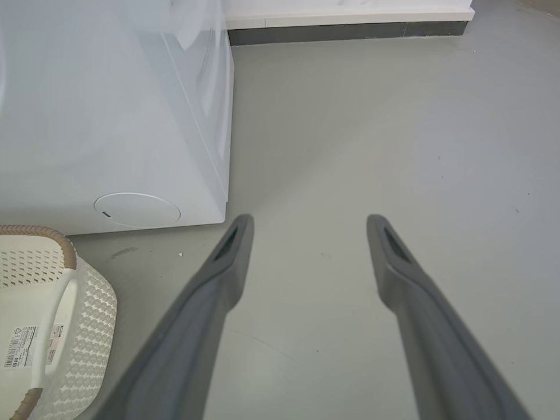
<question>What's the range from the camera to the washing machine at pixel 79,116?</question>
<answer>11.5 inches, roughly.</answer>
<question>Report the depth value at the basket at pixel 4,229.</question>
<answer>It's roughly 15.1 inches from the lens.</answer>
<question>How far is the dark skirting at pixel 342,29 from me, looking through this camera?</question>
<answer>It's about 30.6 inches away.</answer>
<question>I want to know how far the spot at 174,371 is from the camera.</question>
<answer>The depth is 2.5 inches.</answer>
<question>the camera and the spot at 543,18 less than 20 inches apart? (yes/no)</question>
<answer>no</answer>
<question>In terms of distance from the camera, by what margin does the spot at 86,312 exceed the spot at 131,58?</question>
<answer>Just about 4.3 inches.</answer>
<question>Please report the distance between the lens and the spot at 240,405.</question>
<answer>Maybe 15.5 inches.</answer>
